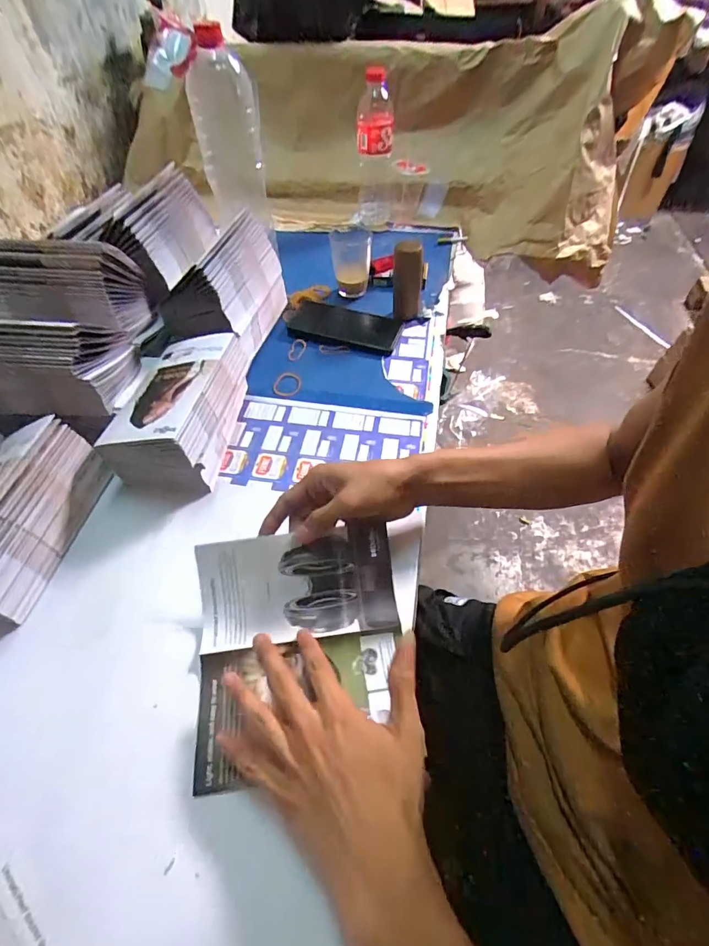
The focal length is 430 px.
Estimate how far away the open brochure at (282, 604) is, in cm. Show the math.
Edges: (238, 540), (238, 790)
Real span across the line of sight ~ 20.9 cm
Span in the image = 790 - 540 = 250 px
Depth = focal length * real span / span in the image = 430 * 20.9 / 250 = 35.9 cm
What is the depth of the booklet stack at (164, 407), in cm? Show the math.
Edges: (220, 334), (161, 493)
Real span across the line of sight ~ 19.4 cm
Span in the image = sqrt((220 - 161)**2 + (493 - 334)**2) = 170 px
Depth = focal length * real span / span in the image = 430 * 19.4 / 170 = 49.1 cm
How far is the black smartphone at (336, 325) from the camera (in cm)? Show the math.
Edges: (287, 317), (397, 337)
Real span across the line of sight ~ 17.3 cm
Span in the image = sqrt((397 - 287)**2 + (337 - 317)**2) = 112 px
Depth = focal length * real span / span in the image = 430 * 17.3 / 112 = 66.4 cm
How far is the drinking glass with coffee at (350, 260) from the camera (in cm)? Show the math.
Edges: (351, 229), (351, 299)
Real span across the line of sight ~ 11.4 cm
Span in the image = 299 - 229 = 70 px
Depth = focal length * real span / span in the image = 430 * 11.4 / 70 = 70.0 cm
